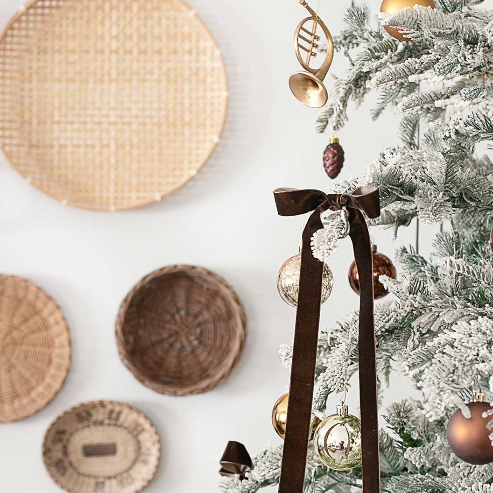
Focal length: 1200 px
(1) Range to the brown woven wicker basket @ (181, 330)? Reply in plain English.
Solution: The brown woven wicker basket @ (181, 330) sits about 1.87 metres away.
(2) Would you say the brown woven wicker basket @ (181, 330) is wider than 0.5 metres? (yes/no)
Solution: No
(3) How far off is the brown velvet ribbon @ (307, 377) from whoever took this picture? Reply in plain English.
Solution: About 1.18 metres.
